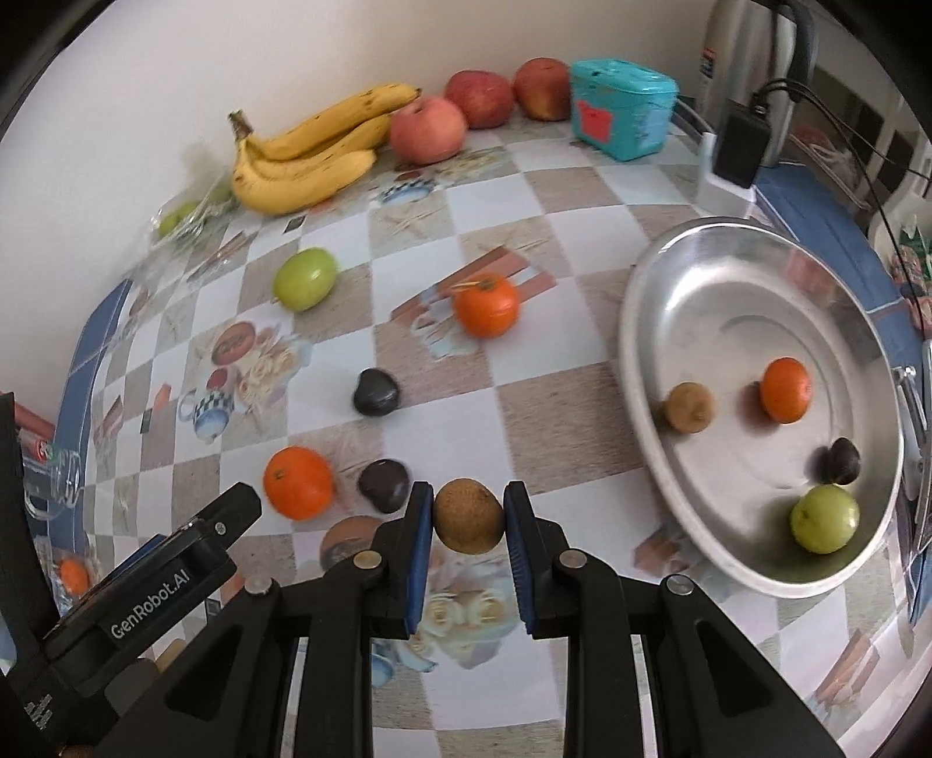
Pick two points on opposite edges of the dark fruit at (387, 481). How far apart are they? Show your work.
Actual span ~ 2.5 cm
Opposite edges: (369, 501), (404, 465)
Span in the image = sqrt((404 - 369)**2 + (501 - 465)**2) = 50 px
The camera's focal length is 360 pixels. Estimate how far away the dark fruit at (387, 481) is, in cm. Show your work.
Depth = focal length * actual span / span in the image = 360 * 2.5 / 50 = 18.0 cm
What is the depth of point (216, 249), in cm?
31.6
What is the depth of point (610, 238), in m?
0.216
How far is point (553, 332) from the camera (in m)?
0.199
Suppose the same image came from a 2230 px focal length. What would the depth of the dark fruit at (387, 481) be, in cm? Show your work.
Depth = focal length * actual span / span in the image = 2230 * 2.5 / 50 = 111.5 cm
